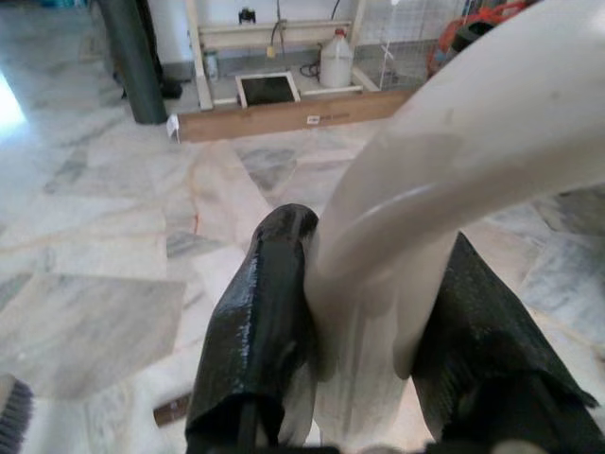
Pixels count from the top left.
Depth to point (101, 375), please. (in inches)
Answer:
31.8 inches
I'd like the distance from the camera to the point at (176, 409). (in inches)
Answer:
29.3 inches
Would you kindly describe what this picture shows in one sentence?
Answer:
A gripper with two black fingers is around a glossy, pale curved object above a marble-like floor, with a long brown box, a pale frame and a whitish jug in the background.
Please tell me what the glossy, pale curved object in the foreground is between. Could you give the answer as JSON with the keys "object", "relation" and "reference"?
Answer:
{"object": "glossy pale curved object", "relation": "between", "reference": "the two black gripper fingers"}
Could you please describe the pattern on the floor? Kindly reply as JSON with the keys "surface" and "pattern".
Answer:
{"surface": "floor", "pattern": "irregular marble-like pieces in white and grey with veining"}
